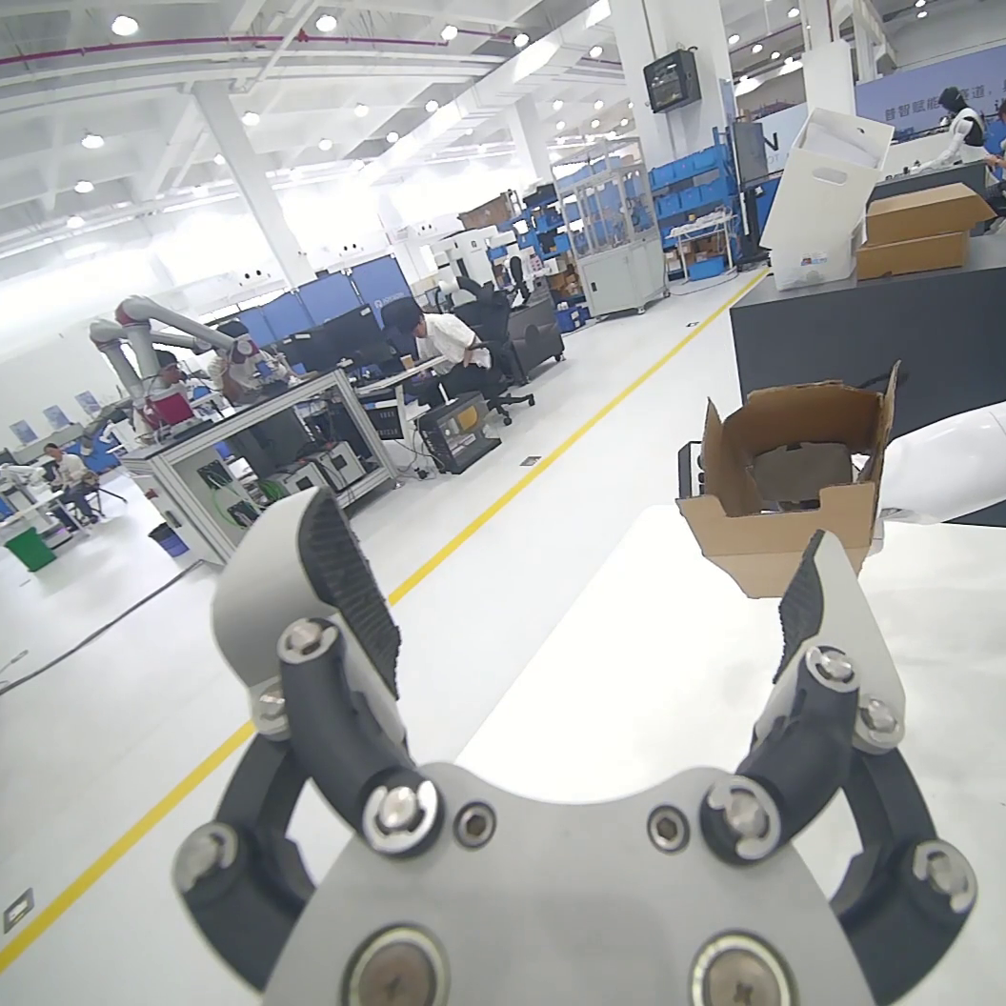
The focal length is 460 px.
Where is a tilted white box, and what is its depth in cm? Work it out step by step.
Pixel: (825, 201)
Opposite edges: (796, 285), (852, 114)
Size in pixels = √((852 − 796)² + (285 − 114)²) = 180 px
Physical size ≈ 40.5 cm
Depth = focal length × physical size ÷ size in pixels = 460 × 40.5 ÷ 180 = 103.5 cm
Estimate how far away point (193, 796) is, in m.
1.491
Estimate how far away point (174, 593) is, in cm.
297.6
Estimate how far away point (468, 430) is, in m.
3.270
